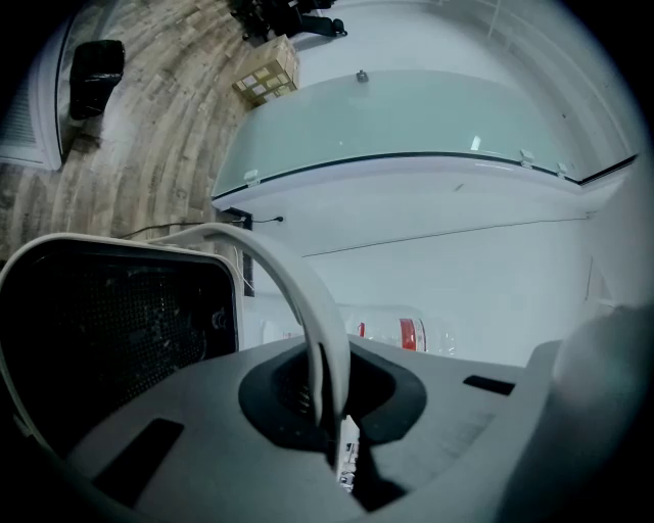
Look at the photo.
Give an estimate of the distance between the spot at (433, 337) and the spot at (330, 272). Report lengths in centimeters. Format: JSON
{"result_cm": 59.6}
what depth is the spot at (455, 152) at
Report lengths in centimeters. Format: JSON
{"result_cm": 42.2}
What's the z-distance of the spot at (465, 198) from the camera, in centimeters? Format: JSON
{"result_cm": 63.8}
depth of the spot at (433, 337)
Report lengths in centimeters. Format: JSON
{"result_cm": 51.6}
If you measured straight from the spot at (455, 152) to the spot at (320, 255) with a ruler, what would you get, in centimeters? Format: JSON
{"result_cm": 80.8}
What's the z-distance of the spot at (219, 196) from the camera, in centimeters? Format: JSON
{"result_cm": 76.3}
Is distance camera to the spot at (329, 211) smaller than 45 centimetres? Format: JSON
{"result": false}
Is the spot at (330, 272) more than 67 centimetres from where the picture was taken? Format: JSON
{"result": true}
